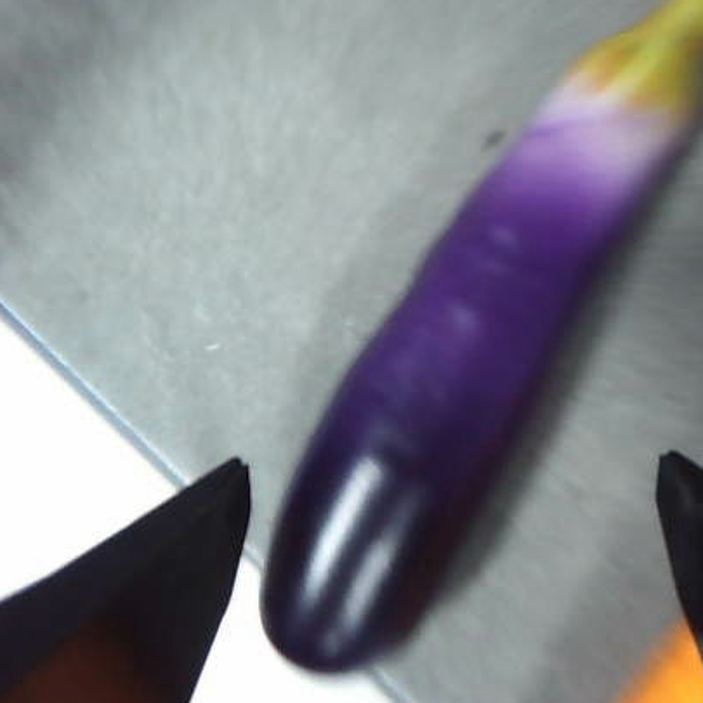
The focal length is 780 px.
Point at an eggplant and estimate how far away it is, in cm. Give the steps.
Position in the image: (474, 349)
Endpoints: (418, 270), (560, 351)
Apparent size = sqrt((560 - 418)^2 + (351 - 270)^2) = 163 px
True size: about 4.1 cm
Distance from the camera = focal length * true size / apparent size = 780 * 4.1 / 163 = 19.6 cm
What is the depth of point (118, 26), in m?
0.256
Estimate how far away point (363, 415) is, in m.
0.189
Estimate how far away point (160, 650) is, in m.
0.093
